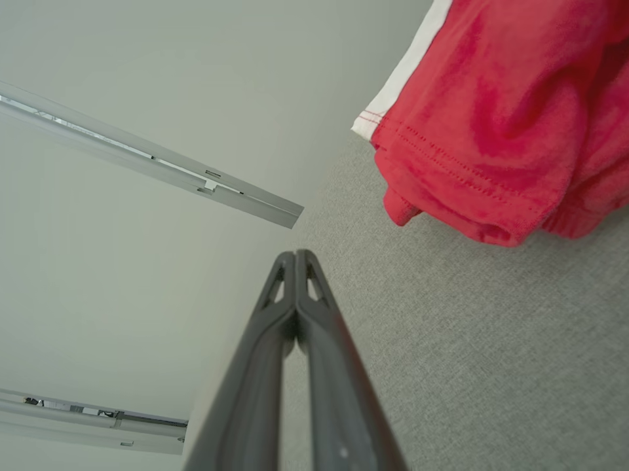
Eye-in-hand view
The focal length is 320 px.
Find the distance between pixel x=293, y=436 and the camera.
Answer:
I'd estimate 280 mm.
What's the depth of pixel x=406, y=233 in this frame?
Answer:
247 mm or so.
Along the viewing direction, how far away is pixel x=5, y=328?
Answer:
I'd estimate 892 mm.
Does pixel x=29, y=360 appear deeper in the image than pixel x=489, y=432? (yes/no)
Answer:
yes
Is pixel x=490, y=353 more than 100 mm from where the picture was taken? (yes/no)
Answer:
yes
What's the camera's distance to pixel x=88, y=243?
Answer:
That's 789 mm.
In three-dimensional space, how far apart are pixel x=406, y=233 and pixel x=5, y=328?
Answer:
I get 1239 mm.
